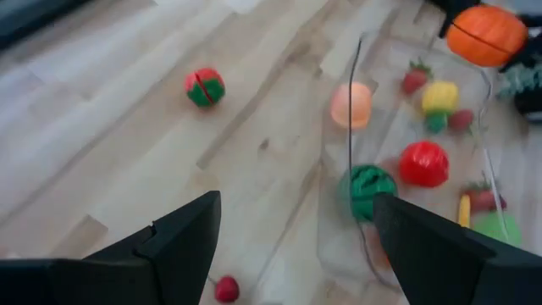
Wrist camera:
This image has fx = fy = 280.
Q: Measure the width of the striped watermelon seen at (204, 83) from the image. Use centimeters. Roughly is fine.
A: 4 cm
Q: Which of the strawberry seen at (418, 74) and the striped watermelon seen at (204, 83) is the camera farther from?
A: the strawberry
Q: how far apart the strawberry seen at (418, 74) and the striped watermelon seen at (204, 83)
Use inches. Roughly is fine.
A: 12 in
